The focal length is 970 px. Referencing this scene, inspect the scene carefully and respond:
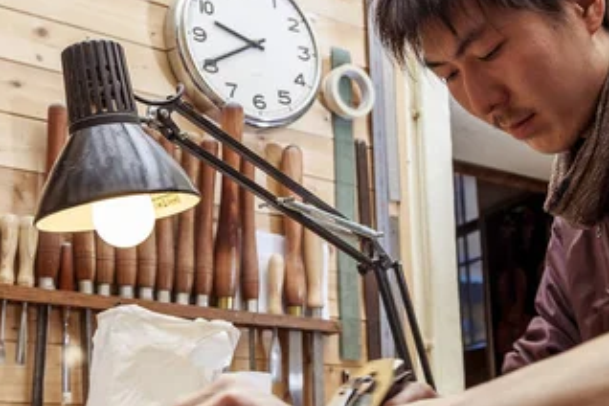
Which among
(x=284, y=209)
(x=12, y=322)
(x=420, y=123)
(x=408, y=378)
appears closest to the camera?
(x=408, y=378)

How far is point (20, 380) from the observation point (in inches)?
93.2

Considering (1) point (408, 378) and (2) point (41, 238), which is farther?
(2) point (41, 238)

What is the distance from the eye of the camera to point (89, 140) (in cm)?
181

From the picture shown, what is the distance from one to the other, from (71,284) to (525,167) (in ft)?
7.38

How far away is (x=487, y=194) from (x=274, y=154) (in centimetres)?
258

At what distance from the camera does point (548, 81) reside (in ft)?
3.82

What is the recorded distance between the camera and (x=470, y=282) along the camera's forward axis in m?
5.10

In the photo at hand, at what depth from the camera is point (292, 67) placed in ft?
9.90

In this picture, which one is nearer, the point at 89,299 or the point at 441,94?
the point at 89,299

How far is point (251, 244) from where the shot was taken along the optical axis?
2715 millimetres

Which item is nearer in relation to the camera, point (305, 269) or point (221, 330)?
point (221, 330)

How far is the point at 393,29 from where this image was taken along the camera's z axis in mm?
1231

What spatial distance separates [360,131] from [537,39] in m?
2.03

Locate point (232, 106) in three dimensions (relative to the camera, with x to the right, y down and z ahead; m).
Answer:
(-0.20, -0.27, 2.78)

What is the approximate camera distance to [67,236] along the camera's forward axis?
246 cm

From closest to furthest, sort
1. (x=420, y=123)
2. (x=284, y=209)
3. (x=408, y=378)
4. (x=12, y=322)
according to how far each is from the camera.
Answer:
(x=408, y=378), (x=284, y=209), (x=12, y=322), (x=420, y=123)

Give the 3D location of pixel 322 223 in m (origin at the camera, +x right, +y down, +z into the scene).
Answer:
(0.04, 0.04, 1.89)

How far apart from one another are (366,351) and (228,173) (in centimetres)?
125

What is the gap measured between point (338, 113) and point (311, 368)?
83 cm

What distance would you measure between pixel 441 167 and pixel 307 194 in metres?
1.55

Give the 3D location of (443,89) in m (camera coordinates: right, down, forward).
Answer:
(0.49, -0.40, 3.42)

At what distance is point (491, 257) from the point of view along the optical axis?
521 cm
